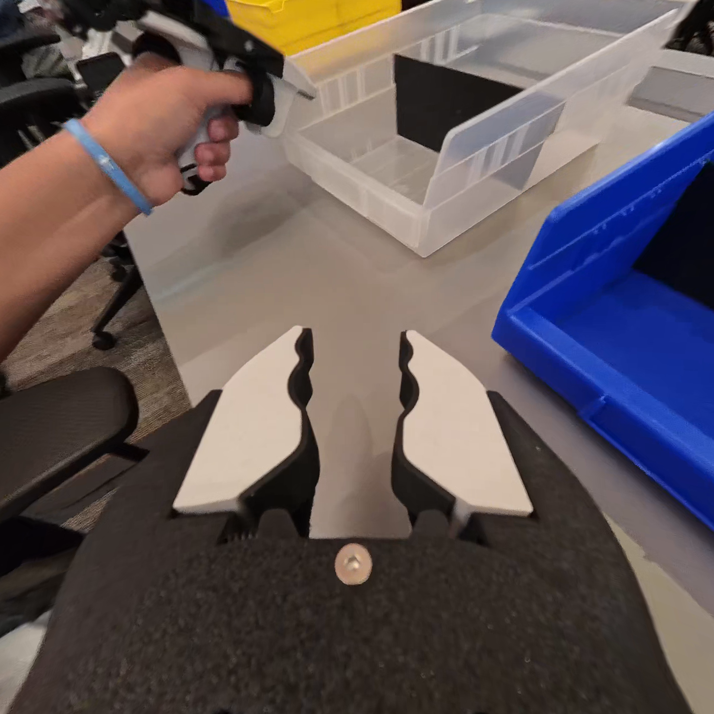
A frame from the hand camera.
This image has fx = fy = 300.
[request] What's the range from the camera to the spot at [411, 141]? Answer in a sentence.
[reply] The estimated depth of the spot at [411, 141] from the camera is 37 centimetres.
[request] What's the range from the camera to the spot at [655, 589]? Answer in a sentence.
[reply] The estimated depth of the spot at [655, 589] from the camera is 14 centimetres.
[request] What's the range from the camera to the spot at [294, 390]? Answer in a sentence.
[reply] The estimated depth of the spot at [294, 390] from the camera is 9 centimetres.
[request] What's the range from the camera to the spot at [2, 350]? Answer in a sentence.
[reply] The estimated depth of the spot at [2, 350] from the camera is 25 centimetres.
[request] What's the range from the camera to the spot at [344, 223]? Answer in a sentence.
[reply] The estimated depth of the spot at [344, 223] from the camera is 30 centimetres.
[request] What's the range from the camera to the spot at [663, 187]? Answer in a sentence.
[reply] The estimated depth of the spot at [663, 187] from the camera is 17 centimetres.
